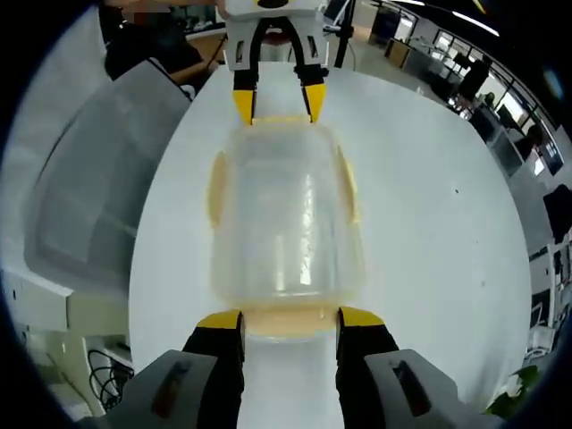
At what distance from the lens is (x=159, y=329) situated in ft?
0.53

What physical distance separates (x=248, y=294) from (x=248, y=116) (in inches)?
7.09

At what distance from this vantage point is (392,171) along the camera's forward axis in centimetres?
28.8

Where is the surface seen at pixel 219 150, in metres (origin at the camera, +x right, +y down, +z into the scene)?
(-0.110, -0.112, 0.275)

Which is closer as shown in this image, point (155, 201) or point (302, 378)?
point (302, 378)

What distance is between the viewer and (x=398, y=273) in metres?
0.22

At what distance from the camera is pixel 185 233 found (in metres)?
0.22

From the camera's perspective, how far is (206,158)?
0.876 feet

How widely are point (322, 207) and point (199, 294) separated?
0.558ft

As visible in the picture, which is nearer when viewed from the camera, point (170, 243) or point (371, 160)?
point (170, 243)

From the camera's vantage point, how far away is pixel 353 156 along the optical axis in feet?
0.95

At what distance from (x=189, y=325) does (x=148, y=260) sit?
0.10 metres

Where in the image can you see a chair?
(85, 188)

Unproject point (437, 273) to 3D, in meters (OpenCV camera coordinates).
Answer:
(0.231, 0.083, 0.217)

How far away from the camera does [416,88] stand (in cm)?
232.4

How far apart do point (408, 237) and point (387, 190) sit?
0.08m

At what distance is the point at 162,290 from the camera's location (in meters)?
0.18

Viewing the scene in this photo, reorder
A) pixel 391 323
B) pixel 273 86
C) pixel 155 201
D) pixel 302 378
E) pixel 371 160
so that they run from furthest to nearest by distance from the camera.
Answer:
pixel 273 86 > pixel 371 160 > pixel 155 201 > pixel 391 323 > pixel 302 378
